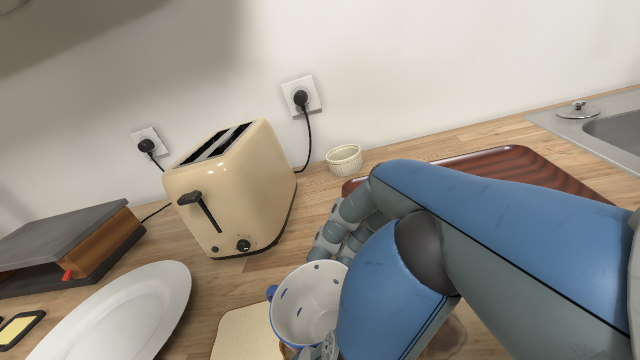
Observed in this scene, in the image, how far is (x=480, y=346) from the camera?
25.1 cm

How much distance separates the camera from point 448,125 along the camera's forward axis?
648mm

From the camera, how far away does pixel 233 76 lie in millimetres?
631

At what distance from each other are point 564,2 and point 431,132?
1.116ft

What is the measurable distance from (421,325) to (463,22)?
637mm

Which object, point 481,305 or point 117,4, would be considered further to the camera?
point 117,4

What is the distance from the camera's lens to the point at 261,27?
57.0 cm

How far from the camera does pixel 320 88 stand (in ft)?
2.060

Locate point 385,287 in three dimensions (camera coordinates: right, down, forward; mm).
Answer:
(28, 47, 109)

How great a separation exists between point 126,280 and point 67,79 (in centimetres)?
58.0

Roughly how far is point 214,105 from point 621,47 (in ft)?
3.066

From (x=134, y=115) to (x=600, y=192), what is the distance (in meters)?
1.006

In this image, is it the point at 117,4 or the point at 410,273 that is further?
the point at 117,4

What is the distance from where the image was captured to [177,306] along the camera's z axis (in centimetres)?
39.0

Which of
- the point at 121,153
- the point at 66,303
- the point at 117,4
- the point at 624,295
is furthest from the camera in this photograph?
the point at 121,153

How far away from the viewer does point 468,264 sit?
0.275 feet

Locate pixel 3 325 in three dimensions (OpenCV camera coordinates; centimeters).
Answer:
(-63.8, 29.3, 50.7)

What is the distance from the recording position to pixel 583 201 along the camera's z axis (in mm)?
76

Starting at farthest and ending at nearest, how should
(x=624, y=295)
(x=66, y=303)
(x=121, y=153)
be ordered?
1. (x=121, y=153)
2. (x=66, y=303)
3. (x=624, y=295)

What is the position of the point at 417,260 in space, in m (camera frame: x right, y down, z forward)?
(0.040, 0.033, 0.104)

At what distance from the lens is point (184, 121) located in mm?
706

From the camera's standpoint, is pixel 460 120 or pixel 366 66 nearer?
pixel 366 66

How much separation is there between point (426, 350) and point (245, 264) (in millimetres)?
316
